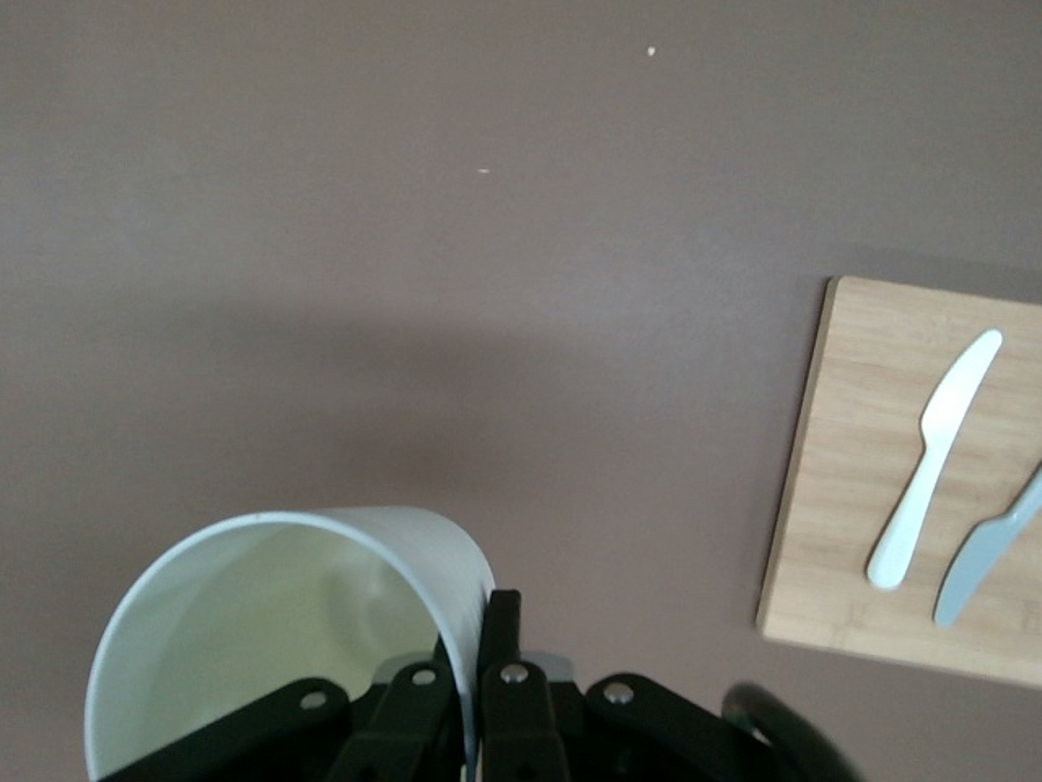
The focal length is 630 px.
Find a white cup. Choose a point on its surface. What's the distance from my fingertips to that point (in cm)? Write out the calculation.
Where the fingertips would meet: pixel (483, 623), depth ~ 16.4 cm
White cup: pixel (262, 601), depth ~ 16.9 cm
Forward = object depth - fingertip depth = 16.9 - 16.4 = 0.5 cm
Right of the fingertips ~ -6.0 cm
Down from the fingertips ~ -0.4 cm
Total distance = sqrt(forward**2 + right**2 + down**2) = sqrt(0.5**2 + (-6.0)**2 + (-0.4)**2) = 6.0 cm
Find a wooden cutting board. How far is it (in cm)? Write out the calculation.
Location: (891, 341)
Edge pixels: (898, 660), (961, 295)
Size in the image = sqrt((961 - 898)**2 + (660 - 295)**2) = 370 px
Physical size ~ 23.7 cm
Distance from the camera = focal length * physical size / size in the image = 630 * 23.7 / 370 = 40.4 cm
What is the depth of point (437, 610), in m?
0.12
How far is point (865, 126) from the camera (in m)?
0.38
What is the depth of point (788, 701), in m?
0.42
